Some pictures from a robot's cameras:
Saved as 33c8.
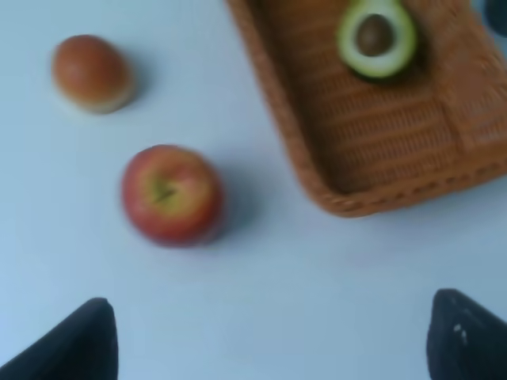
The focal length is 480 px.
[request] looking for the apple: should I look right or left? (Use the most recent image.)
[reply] Left
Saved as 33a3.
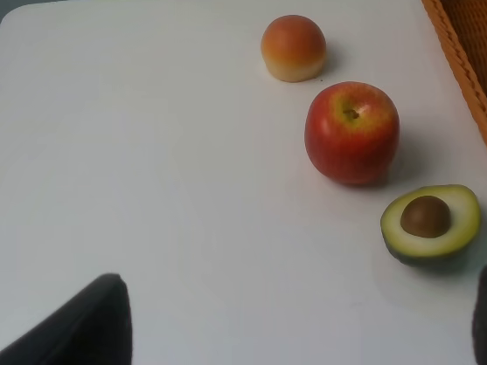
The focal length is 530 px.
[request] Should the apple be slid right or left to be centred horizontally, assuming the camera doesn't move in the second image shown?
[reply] Left
